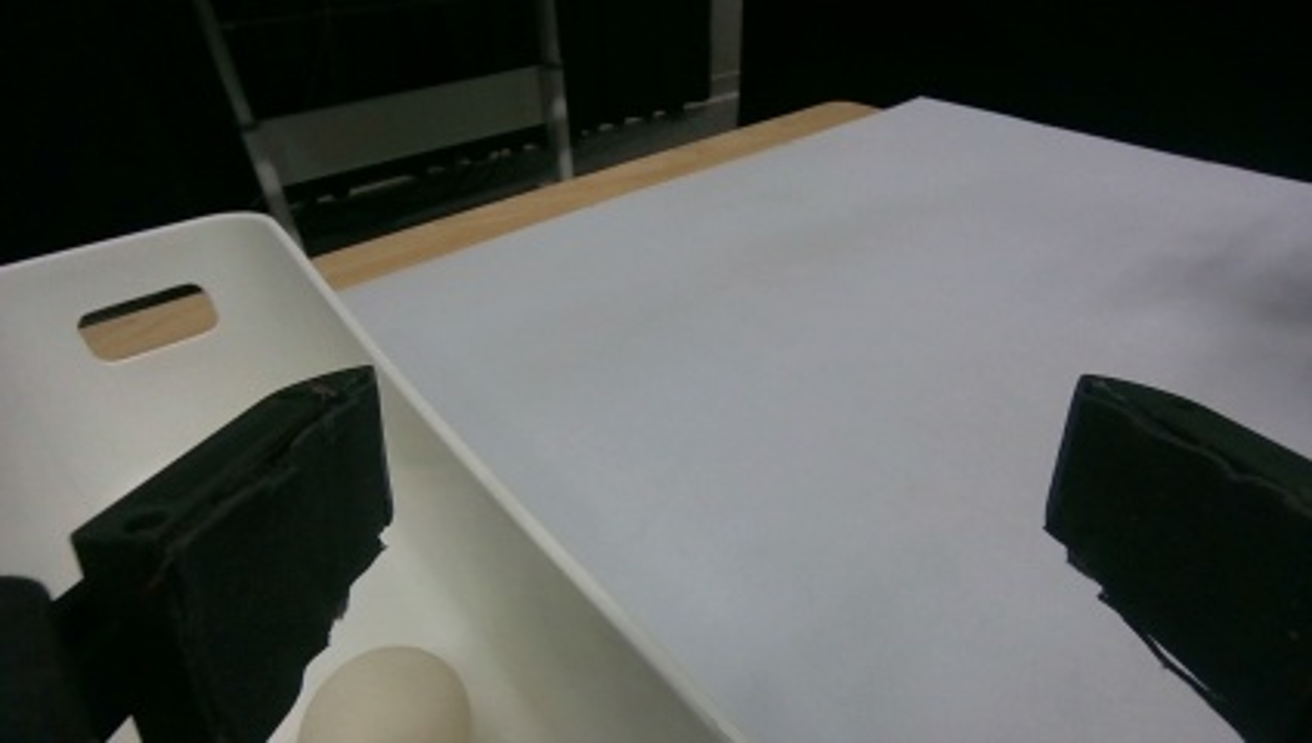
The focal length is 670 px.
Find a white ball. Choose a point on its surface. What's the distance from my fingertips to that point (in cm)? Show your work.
Where the fingertips would meet: at (713, 417), depth ≈ 11.4 cm
White ball: at (394, 698), depth ≈ 19.5 cm
Ahead = object depth - fingertip depth = 19.5 - 11.4 = 8.1 cm
Right of the fingertips ≈ -8.6 cm
Down from the fingertips ≈ 8.7 cm
Distance = √(ahead² + right² + down²) = √(8.1² + (-8.6)² + 8.7²) = 14.7 cm
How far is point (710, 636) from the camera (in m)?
0.210
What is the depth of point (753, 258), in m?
0.409
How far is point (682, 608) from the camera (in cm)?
21.8
